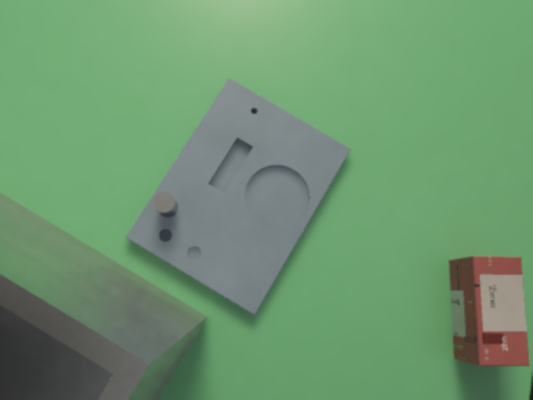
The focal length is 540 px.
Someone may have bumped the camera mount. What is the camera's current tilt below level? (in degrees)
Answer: 79
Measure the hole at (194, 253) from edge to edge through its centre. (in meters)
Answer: 0.01
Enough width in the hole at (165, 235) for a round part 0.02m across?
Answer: nope
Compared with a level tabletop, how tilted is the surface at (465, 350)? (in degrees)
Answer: 90
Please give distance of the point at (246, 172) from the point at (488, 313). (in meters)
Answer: 0.21
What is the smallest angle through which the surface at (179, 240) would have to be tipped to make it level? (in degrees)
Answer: 0
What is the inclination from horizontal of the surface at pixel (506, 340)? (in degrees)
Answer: 0
